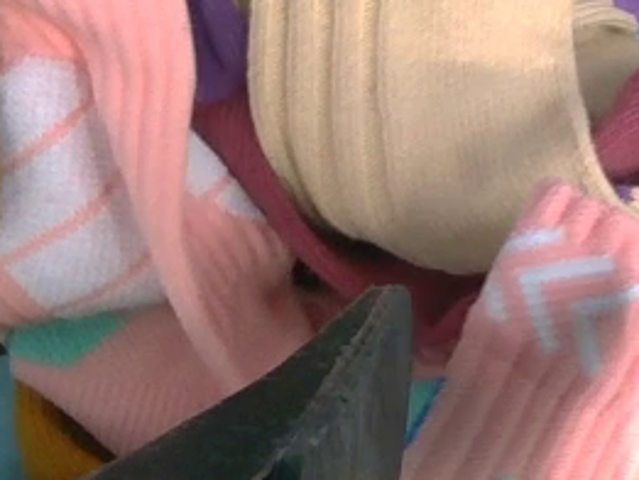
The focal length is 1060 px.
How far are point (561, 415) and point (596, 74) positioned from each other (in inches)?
4.57

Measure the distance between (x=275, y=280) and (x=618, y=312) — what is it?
0.096 m

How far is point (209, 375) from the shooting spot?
22.7cm

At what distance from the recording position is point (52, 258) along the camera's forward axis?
0.218 m

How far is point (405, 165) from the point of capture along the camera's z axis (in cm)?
21.3

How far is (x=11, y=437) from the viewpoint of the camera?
252mm

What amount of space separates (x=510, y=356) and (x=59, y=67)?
0.349ft

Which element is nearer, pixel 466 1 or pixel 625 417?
pixel 625 417

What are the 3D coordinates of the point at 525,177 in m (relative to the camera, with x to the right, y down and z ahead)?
(0.040, -0.012, 0.200)

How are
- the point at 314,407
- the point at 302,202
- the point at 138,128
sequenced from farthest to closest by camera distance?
the point at 302,202, the point at 138,128, the point at 314,407

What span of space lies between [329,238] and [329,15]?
0.047 m

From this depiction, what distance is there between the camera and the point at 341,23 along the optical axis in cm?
22.4

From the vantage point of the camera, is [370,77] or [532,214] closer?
[532,214]

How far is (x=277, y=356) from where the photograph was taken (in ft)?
0.750

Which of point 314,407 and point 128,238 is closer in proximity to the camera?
point 314,407

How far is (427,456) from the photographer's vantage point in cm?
15.5

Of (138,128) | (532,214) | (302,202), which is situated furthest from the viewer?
(302,202)

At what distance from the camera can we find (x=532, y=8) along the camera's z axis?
0.740ft

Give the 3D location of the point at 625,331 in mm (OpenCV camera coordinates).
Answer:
(44, 13, 149)

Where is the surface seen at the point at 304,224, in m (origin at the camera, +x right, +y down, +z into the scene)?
(-0.002, -0.003, 0.224)

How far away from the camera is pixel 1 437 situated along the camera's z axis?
25.2 centimetres

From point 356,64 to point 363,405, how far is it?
0.122m

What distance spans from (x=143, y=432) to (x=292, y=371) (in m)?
0.125
